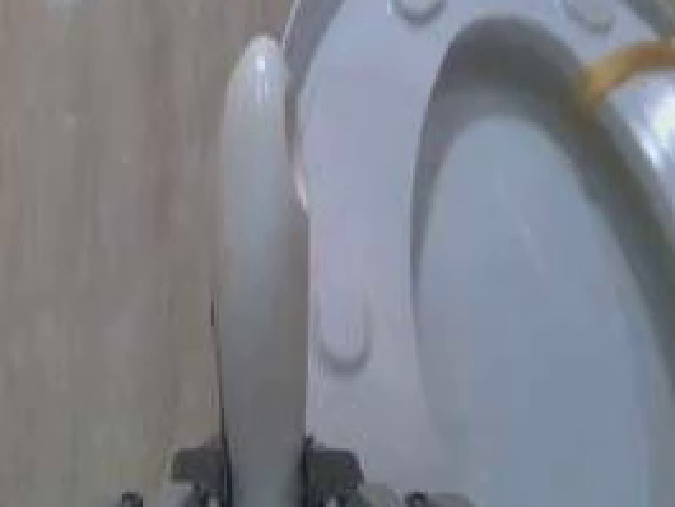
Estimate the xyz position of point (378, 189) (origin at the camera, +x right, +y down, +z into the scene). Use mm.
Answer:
(22, -30, 539)

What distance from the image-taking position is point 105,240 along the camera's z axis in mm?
792

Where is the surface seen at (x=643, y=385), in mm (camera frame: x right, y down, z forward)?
(210, 70, 622)

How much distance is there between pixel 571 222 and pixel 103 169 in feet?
1.43

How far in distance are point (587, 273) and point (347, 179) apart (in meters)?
0.20

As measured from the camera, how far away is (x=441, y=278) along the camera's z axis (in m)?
0.60

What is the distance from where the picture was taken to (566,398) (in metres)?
0.61

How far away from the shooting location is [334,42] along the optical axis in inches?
23.00

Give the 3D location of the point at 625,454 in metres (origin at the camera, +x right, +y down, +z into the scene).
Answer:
(0.194, 0.105, 0.611)

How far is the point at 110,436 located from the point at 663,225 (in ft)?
1.59

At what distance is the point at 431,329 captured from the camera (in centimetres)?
59.1

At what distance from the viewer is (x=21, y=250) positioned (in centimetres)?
76.4

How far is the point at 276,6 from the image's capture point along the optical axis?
880mm

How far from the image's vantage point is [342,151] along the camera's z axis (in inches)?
21.42

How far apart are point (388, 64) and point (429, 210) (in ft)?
0.28

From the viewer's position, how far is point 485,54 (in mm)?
634
